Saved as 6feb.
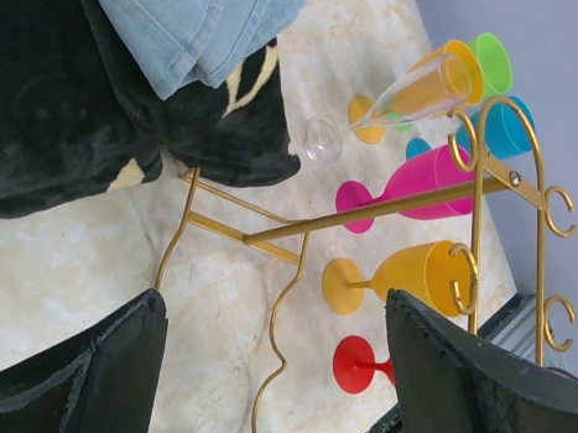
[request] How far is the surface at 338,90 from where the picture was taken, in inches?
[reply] 27.9 inches
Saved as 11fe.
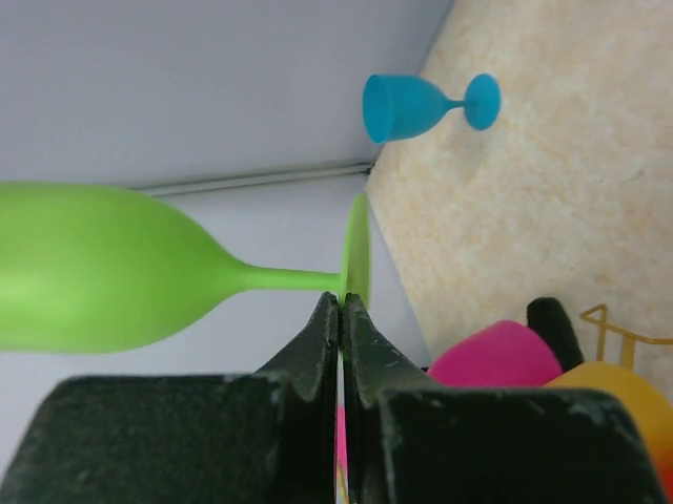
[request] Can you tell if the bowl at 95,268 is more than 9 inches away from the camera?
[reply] no
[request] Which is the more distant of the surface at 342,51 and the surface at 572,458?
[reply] the surface at 342,51
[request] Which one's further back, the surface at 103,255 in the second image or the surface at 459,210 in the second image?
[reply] the surface at 459,210 in the second image
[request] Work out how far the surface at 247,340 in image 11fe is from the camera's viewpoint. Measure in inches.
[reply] 30.0 inches
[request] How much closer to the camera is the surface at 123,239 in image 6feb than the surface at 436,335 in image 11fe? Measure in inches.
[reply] 12.1 inches
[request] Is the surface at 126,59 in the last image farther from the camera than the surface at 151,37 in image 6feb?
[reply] yes
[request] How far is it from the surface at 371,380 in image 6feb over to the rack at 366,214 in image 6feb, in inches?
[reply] 13.7 inches
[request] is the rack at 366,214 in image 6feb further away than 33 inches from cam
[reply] no
